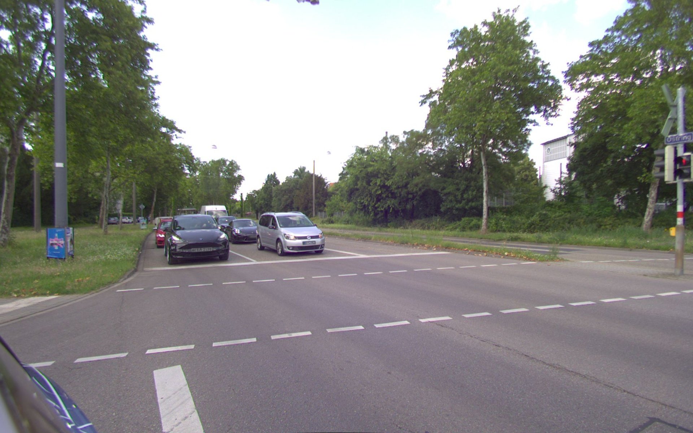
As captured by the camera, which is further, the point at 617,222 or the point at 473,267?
the point at 617,222

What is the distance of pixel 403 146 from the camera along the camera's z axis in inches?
1244

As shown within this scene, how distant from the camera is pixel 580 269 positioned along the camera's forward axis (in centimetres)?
930

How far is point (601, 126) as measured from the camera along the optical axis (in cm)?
2197

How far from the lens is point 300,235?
13.1 metres

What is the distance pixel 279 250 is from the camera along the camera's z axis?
43.9ft

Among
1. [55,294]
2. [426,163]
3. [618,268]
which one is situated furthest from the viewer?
[426,163]

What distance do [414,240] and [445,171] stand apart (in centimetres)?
1889

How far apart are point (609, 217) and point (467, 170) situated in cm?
1172

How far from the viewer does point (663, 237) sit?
16279mm

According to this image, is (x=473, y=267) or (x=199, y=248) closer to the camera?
(x=473, y=267)

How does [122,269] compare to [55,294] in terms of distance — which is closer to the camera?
[55,294]

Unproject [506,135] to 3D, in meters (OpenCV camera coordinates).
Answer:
(11.36, -5.35, 24.82)

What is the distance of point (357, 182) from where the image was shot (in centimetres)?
3622

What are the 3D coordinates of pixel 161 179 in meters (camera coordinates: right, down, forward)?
(-24.39, -4.70, 48.95)

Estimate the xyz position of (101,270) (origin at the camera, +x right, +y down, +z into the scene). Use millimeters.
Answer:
(-6088, 1360, 9134)

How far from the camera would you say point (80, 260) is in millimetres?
11661

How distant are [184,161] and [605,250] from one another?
132 ft

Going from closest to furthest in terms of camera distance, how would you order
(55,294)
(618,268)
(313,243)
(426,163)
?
(55,294) < (618,268) < (313,243) < (426,163)

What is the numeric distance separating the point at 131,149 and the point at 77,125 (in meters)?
8.26

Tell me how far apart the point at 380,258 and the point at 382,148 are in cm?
2733

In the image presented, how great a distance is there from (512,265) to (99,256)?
13.0 m

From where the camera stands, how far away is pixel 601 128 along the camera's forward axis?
22.1 m
